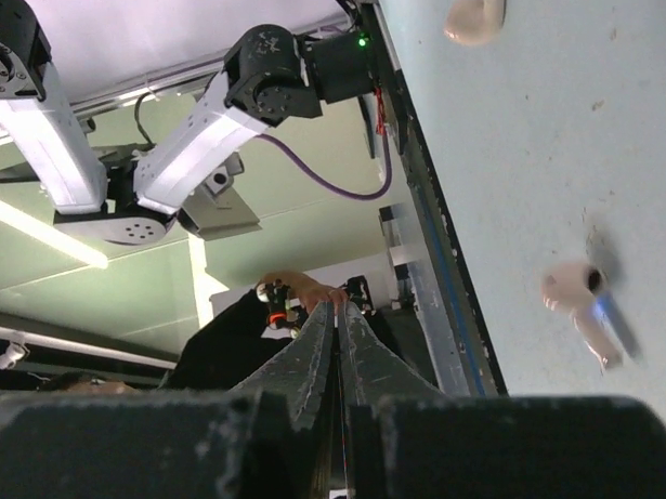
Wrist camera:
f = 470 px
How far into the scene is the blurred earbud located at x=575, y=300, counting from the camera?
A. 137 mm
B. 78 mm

A

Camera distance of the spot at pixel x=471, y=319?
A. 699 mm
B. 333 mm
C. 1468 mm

B

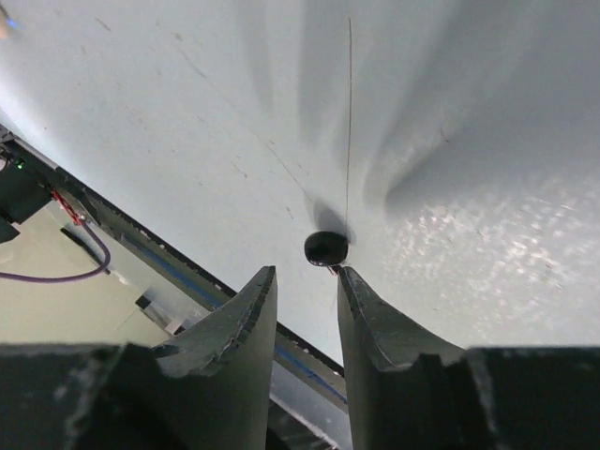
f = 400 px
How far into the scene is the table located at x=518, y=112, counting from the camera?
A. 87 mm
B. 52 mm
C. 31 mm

A

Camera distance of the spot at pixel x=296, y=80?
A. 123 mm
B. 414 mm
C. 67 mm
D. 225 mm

A

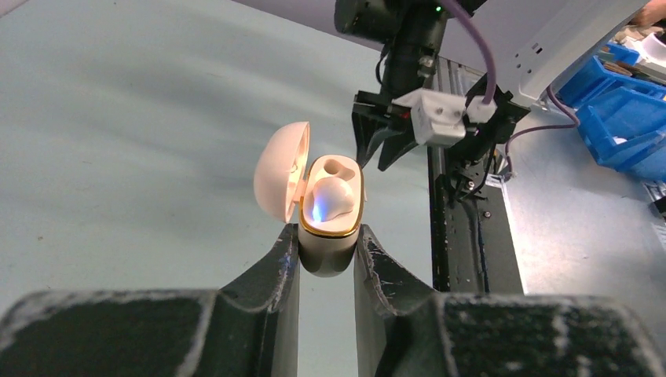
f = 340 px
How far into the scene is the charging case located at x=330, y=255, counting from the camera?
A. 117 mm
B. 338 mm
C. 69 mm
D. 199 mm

A

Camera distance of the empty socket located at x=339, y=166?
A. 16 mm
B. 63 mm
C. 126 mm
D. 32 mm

C

